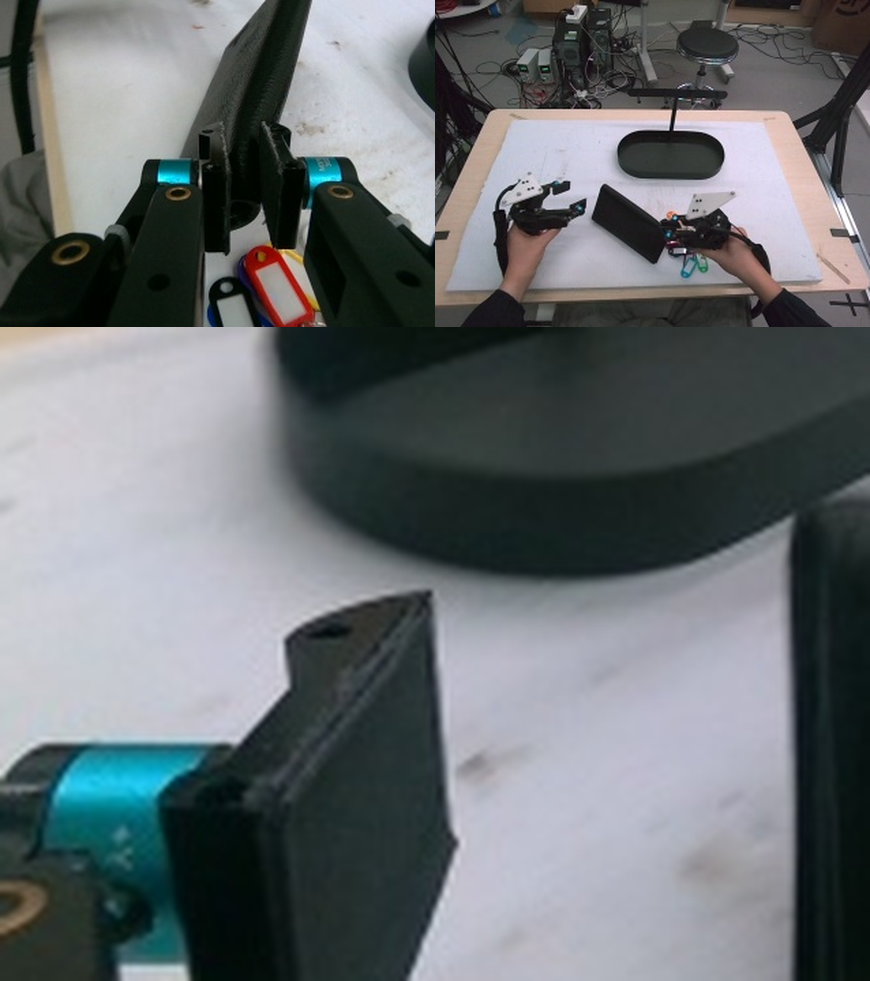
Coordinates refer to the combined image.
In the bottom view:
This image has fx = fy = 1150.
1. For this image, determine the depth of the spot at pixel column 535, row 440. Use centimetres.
33.9 centimeters
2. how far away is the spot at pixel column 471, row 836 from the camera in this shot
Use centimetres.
21.5 centimeters
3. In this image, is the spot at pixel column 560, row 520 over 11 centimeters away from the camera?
yep
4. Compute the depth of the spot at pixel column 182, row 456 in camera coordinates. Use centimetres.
33.6 centimeters
